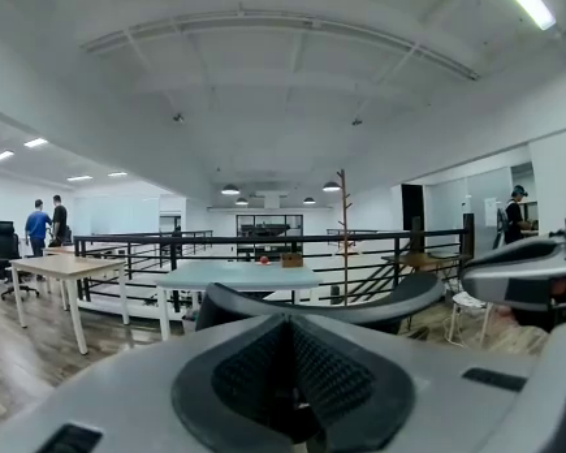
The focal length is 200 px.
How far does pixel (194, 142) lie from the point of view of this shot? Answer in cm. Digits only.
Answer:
472.6
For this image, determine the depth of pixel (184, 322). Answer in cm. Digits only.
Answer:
168.3
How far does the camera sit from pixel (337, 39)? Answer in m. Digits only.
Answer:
2.037
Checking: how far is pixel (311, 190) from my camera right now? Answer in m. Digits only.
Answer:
7.649
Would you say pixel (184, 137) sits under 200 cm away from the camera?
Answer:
No.
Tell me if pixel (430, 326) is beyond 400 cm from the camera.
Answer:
No.
